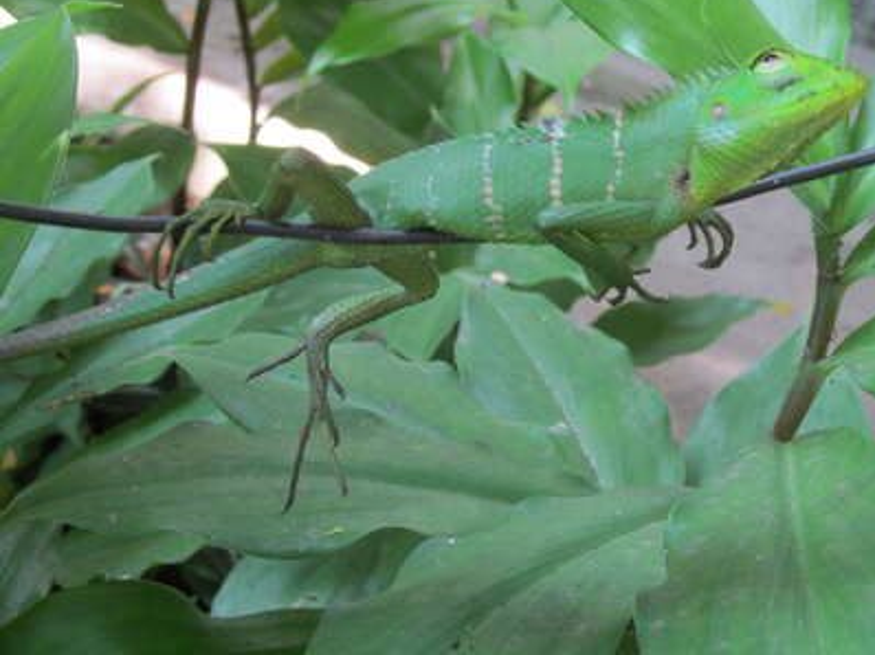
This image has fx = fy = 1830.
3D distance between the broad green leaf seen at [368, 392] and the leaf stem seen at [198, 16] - 160 millimeters
